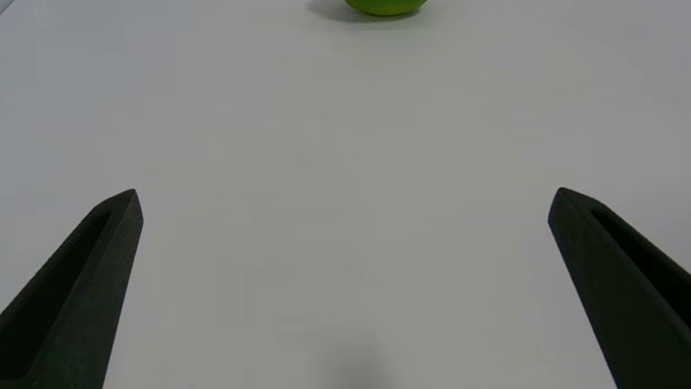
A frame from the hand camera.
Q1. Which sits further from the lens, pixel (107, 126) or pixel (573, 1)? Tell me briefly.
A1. Between pixel (107, 126) and pixel (573, 1), the one that lies farther from the camera is pixel (573, 1).

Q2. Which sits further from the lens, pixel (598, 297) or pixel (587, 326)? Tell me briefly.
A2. Between pixel (598, 297) and pixel (587, 326), the one that lies farther from the camera is pixel (587, 326).

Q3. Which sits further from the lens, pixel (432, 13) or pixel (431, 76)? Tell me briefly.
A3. Between pixel (432, 13) and pixel (431, 76), the one that lies farther from the camera is pixel (432, 13).

